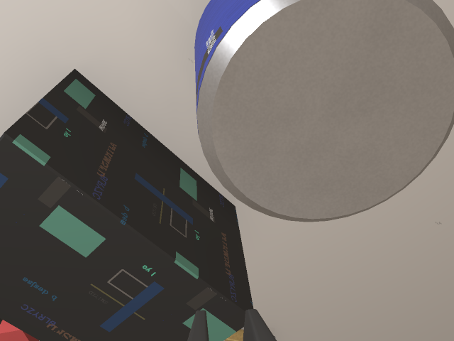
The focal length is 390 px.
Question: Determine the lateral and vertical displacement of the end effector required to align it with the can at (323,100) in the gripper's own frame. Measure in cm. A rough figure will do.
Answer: It needs 3 cm right and 4 cm up.

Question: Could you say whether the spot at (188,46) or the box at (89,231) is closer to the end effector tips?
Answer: closer: the box at (89,231)

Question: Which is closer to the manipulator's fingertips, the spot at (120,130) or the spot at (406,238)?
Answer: The spot at (120,130) is nearest.

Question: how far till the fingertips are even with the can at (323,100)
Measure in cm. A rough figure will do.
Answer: About 4 cm along the axis.

